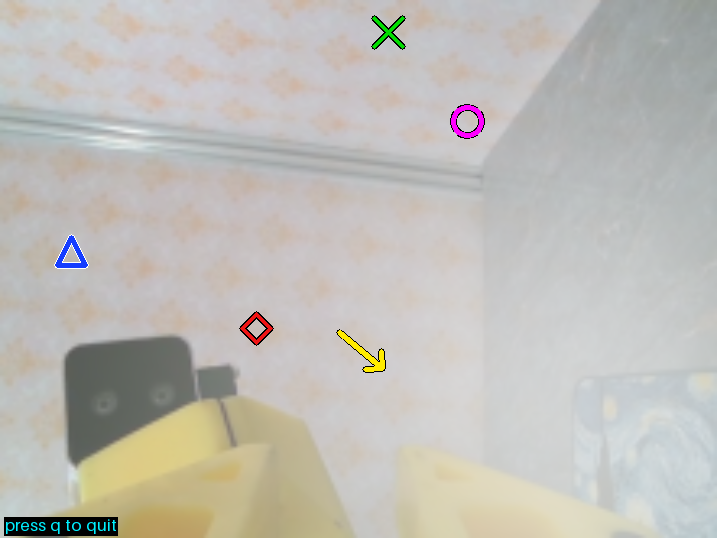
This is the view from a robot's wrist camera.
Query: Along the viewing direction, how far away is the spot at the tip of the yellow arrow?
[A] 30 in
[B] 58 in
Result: A
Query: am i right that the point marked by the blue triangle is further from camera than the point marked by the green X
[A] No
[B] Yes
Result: B
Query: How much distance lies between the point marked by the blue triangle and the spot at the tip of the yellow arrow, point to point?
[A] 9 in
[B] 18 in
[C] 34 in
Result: B
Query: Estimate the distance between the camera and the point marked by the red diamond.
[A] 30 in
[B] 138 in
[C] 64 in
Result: A
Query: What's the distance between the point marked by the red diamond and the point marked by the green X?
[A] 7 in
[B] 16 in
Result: B
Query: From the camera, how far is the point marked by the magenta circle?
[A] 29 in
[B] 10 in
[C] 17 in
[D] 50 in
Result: A
